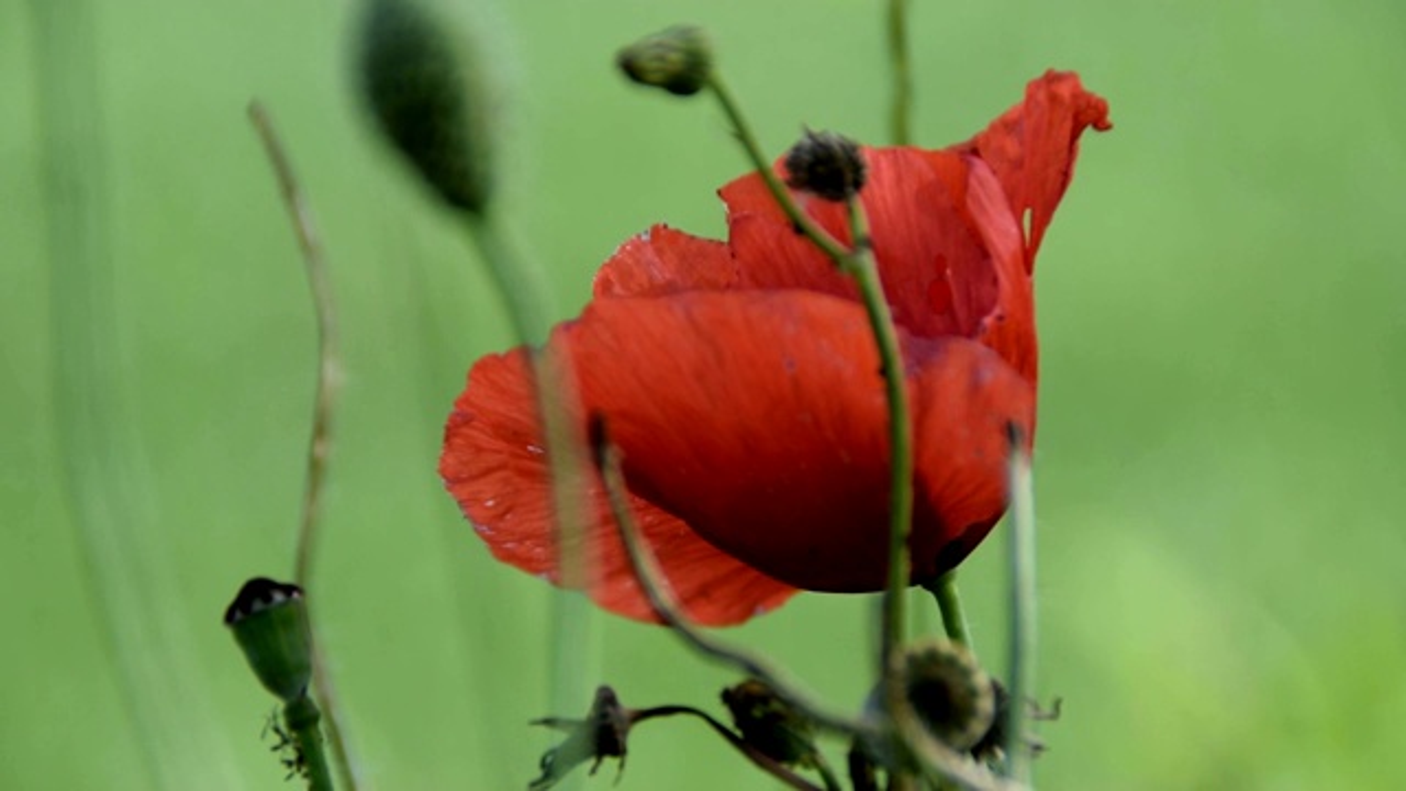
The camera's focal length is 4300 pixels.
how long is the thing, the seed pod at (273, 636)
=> Maybe 1.3 cm.
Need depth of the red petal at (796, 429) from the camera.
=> 46.2 cm or so.
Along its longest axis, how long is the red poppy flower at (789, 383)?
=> It measures roughly 8.1 cm.
